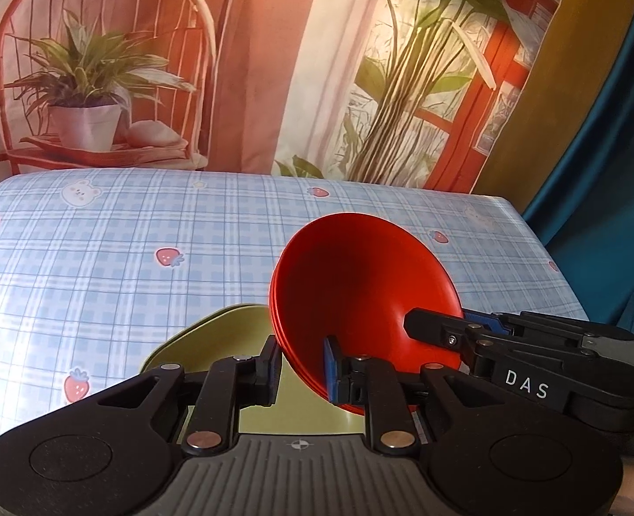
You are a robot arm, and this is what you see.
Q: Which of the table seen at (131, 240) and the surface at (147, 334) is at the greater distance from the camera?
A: the table seen at (131, 240)
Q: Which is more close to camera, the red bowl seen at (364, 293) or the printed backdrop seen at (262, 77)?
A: the red bowl
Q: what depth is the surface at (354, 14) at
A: 34.9 centimeters
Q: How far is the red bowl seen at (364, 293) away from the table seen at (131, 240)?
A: 24.3 centimeters
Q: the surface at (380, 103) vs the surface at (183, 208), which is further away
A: the surface at (380, 103)
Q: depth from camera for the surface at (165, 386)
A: 7.5 centimeters
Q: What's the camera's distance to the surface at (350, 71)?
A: 41.7 centimeters
